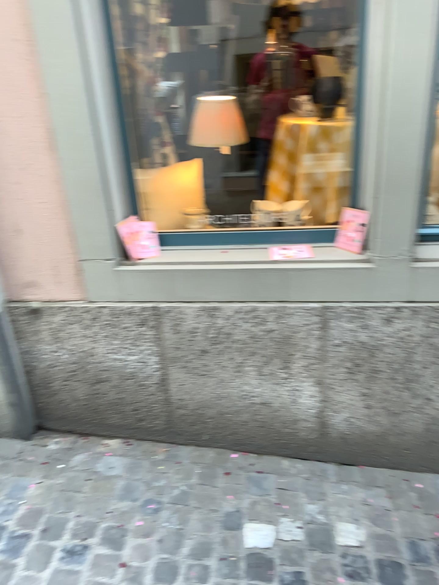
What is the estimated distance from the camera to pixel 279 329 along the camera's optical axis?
1.82 meters

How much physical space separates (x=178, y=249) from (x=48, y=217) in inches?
19.5

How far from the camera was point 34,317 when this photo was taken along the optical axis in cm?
195

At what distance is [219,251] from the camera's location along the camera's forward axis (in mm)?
1853

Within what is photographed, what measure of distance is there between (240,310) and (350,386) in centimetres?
52

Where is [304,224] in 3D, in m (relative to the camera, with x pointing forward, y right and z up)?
(2.11, 0.37, 0.27)

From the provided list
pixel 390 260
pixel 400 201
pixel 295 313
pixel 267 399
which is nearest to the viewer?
pixel 400 201

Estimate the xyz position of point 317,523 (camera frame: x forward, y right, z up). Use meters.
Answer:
(1.75, 0.36, -0.86)

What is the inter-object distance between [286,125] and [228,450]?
1417 mm

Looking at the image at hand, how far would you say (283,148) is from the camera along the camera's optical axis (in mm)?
2125

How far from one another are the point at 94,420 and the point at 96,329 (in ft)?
1.50

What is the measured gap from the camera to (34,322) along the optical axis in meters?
1.96

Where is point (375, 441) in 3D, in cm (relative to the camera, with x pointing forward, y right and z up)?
(196, 63, -63)

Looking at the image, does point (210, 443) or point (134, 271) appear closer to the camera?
point (134, 271)

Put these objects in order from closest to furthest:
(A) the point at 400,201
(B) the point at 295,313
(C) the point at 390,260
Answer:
1. (A) the point at 400,201
2. (C) the point at 390,260
3. (B) the point at 295,313

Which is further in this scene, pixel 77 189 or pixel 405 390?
pixel 405 390

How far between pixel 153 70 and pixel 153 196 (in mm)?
508

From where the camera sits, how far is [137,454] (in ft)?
6.68

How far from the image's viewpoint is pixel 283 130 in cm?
210

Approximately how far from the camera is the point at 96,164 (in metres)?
1.67

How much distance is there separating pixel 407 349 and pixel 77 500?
135 centimetres

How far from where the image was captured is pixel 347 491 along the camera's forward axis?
1.88 m
